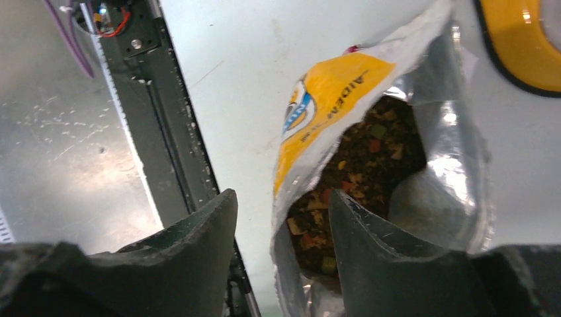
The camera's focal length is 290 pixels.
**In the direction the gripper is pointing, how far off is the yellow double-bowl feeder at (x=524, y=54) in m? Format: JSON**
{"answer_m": 0.240}

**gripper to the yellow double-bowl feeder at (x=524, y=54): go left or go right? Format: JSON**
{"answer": "right"}

